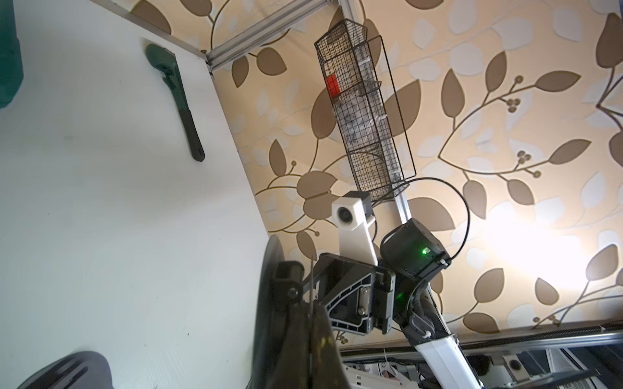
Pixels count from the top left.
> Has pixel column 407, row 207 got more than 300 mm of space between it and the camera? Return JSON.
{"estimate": true}
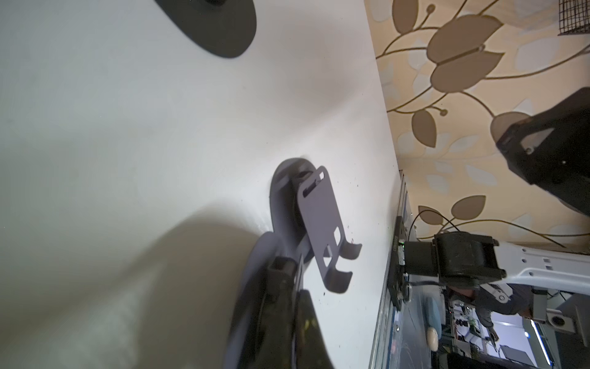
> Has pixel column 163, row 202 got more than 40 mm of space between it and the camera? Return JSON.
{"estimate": true}
